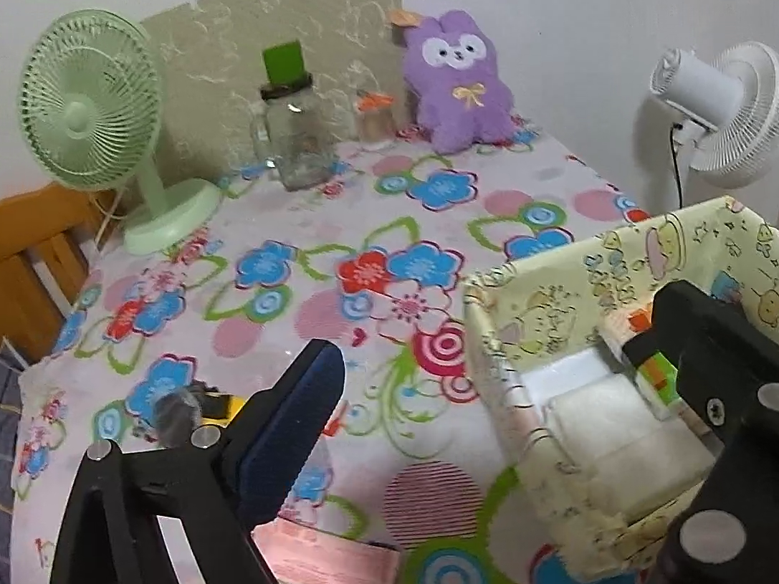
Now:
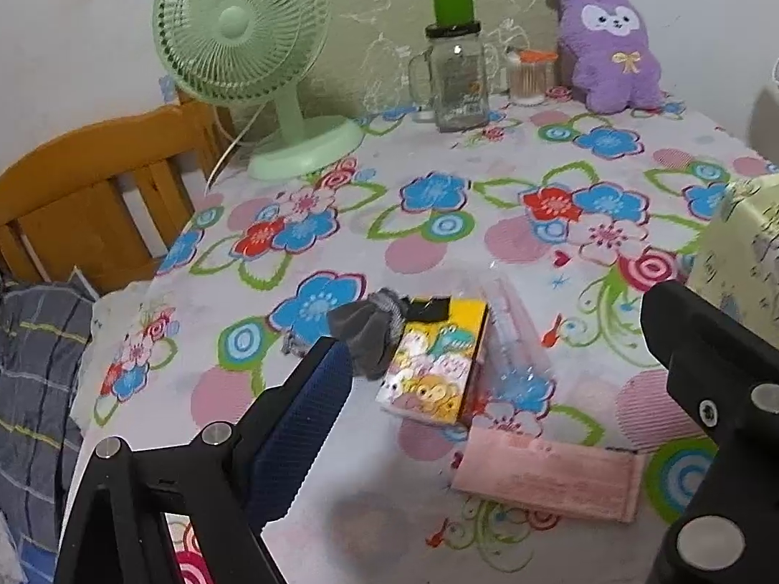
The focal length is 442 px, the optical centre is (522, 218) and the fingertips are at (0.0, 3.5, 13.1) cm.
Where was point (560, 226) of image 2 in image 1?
[365, 299]
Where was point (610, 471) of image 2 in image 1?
[366, 565]
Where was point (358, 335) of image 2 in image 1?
[170, 428]
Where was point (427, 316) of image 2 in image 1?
[215, 412]
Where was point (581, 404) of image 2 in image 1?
[352, 496]
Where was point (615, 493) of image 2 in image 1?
out of view
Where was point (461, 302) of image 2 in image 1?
[237, 400]
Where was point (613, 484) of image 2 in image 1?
[368, 578]
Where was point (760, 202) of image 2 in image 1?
[518, 290]
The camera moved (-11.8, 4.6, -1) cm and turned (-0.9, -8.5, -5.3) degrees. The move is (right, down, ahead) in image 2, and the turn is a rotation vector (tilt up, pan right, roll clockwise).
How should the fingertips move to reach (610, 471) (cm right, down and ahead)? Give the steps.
Same point in image 1: (366, 565)
Lens distortion: too large to triangulate
Estimated depth: about 19.4 cm
Right of the camera: about 4.5 cm
Down from the camera: about 12.8 cm
Offset = (right, down, depth) - fingertips = (4.5, 12.8, 19.4) - (0.0, 3.5, 13.1) = (4.5, 9.3, 6.3) cm
Between the fingers? no
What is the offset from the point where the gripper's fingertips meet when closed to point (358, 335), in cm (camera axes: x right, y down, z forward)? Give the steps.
Same point in image 1: (170, 428)
Lens distortion: too large to triangulate
Estimated depth: about 24.5 cm
Right of the camera: about -9.8 cm
Down from the camera: about 7.0 cm
Offset = (right, down, depth) - fingertips = (-9.8, 7.0, 24.5) - (0.0, 3.5, 13.1) = (-9.8, 3.5, 11.4) cm
Between the fingers? no
